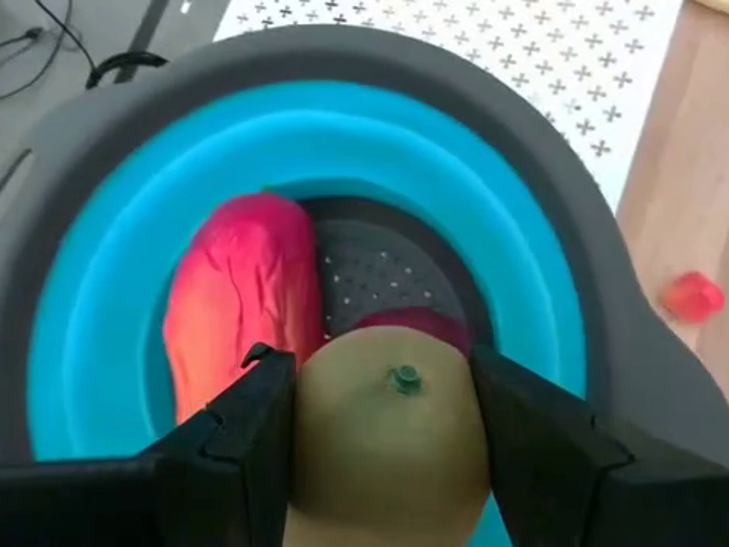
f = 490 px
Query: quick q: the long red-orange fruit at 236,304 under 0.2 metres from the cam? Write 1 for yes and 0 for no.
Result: 1
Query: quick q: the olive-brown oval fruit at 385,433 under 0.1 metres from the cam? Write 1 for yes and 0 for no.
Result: 1
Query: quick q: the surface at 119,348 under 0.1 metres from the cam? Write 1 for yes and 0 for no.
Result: 0
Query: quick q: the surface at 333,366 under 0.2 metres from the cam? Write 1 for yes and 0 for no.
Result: 1
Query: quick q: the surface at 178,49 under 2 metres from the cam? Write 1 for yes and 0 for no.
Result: 1
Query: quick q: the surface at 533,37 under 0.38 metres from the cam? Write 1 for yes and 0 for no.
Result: 1
